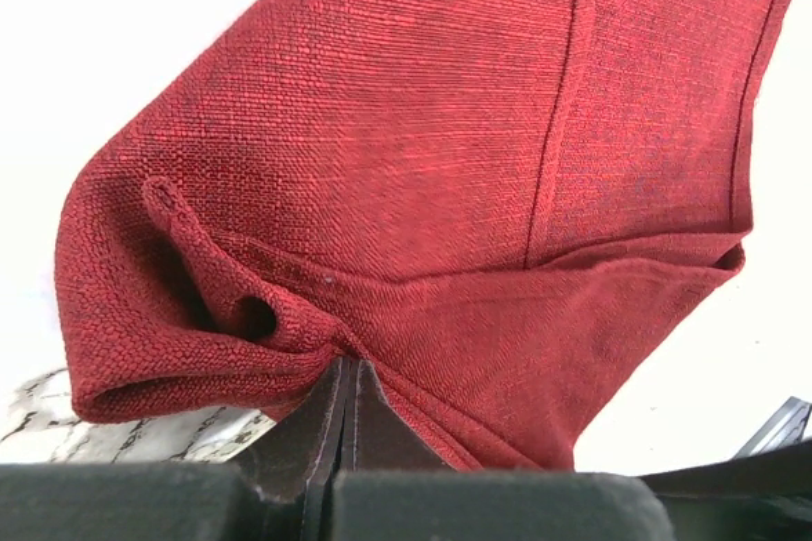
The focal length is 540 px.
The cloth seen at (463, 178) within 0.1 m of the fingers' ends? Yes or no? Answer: Yes.
